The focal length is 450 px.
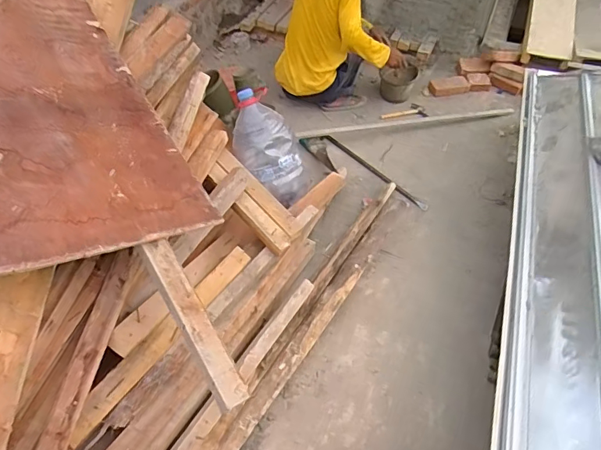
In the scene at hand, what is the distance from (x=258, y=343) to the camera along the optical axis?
137.8 cm

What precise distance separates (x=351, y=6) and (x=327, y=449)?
2060 millimetres

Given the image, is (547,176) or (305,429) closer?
(305,429)

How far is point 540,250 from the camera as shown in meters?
1.410

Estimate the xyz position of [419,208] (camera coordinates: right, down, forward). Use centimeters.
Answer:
(54.2, -7.6, 205.3)

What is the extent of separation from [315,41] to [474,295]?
5.141 feet

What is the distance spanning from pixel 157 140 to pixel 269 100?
1.532m

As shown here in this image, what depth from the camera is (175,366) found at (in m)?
1.257

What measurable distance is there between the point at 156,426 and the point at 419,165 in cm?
177.3

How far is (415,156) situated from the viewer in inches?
95.26

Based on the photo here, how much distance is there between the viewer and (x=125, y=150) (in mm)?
1243

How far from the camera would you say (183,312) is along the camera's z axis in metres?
1.047

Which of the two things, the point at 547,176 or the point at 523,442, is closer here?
the point at 523,442

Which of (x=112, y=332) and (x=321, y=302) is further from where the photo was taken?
(x=321, y=302)

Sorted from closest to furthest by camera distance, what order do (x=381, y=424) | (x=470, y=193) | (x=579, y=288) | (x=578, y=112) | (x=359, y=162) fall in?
(x=579, y=288), (x=381, y=424), (x=578, y=112), (x=470, y=193), (x=359, y=162)

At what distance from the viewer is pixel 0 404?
0.861m

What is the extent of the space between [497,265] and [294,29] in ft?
5.466

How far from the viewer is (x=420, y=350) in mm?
1596

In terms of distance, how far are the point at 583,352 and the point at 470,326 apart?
1.566 ft

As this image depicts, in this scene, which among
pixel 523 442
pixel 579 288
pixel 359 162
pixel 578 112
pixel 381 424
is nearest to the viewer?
pixel 523 442

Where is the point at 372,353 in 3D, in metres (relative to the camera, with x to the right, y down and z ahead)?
(0.253, 0.454, 1.586)

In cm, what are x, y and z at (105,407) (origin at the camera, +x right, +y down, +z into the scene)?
(-49.3, 46.1, 111.8)

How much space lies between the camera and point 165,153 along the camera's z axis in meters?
1.284
